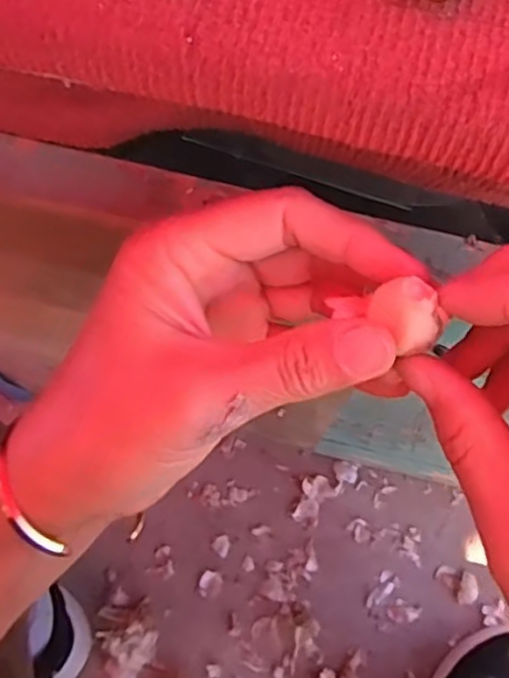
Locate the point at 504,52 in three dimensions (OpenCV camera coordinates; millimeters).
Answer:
(67, -77, 167)

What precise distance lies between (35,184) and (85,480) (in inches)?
5.24

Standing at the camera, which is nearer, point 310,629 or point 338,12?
point 338,12

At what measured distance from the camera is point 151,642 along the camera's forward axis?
0.80 meters

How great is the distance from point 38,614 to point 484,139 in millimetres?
699

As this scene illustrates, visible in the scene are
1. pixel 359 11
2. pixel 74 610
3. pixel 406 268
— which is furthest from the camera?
pixel 74 610

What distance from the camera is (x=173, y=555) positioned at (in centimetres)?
84.6

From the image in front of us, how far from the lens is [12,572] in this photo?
251 mm

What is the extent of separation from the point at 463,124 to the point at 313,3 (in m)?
0.05

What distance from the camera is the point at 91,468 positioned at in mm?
210

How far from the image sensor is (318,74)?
0.17 metres

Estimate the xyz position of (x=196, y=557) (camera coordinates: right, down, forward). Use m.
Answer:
(-0.066, 0.256, 0.841)

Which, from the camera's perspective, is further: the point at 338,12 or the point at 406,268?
the point at 406,268

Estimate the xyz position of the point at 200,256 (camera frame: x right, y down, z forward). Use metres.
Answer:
(-0.017, -0.026, 0.207)

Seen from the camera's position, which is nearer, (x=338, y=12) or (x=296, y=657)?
(x=338, y=12)

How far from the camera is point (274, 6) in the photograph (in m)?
0.17

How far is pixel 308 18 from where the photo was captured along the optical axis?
0.17 metres

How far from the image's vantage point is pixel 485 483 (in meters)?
0.19

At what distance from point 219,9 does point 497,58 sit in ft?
0.25

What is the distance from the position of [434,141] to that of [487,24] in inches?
1.36

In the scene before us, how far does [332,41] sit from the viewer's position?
16.9cm

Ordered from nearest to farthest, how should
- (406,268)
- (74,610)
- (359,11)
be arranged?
(359,11) → (406,268) → (74,610)

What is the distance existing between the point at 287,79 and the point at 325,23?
0.059ft
